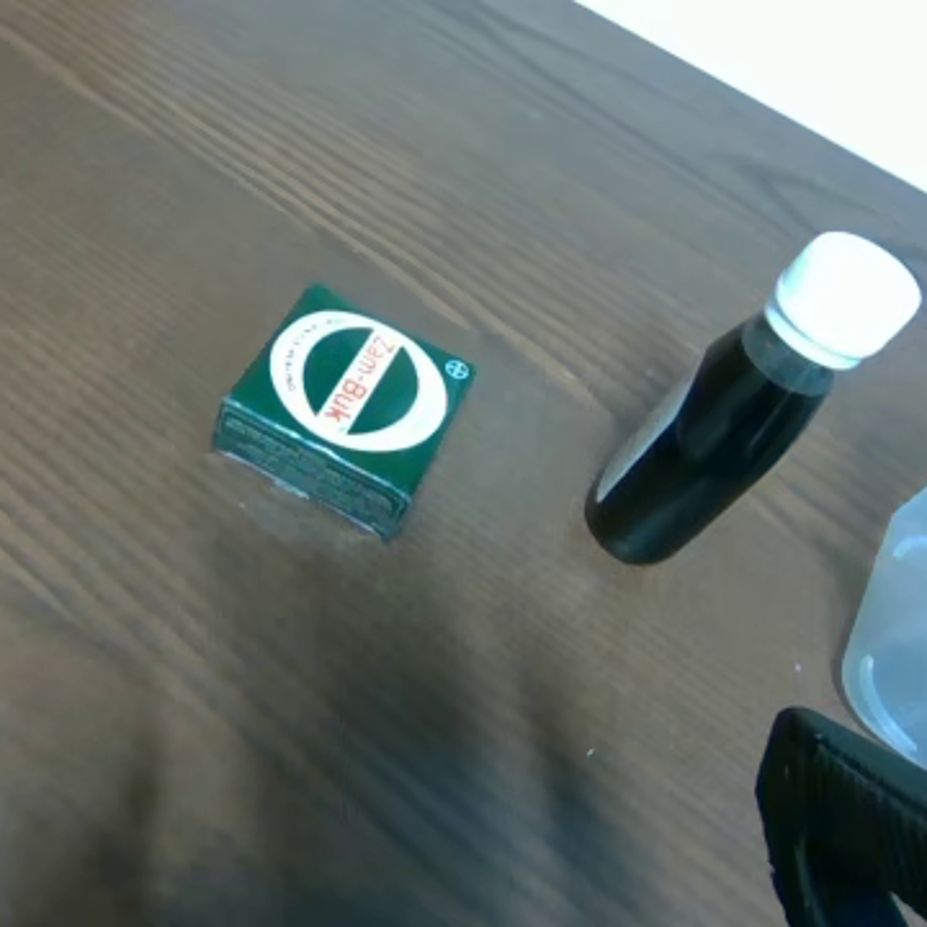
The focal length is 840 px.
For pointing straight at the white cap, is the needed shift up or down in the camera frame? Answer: up
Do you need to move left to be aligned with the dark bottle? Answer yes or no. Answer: no
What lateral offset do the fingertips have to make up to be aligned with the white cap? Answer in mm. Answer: 122 right
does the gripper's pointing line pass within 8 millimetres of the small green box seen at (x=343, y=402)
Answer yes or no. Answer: no
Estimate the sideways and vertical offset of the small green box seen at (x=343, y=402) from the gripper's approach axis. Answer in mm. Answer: 1 left / 21 down
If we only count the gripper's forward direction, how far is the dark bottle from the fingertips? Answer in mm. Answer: 142
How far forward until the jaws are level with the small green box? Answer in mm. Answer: 163
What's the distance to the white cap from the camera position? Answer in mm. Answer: 202
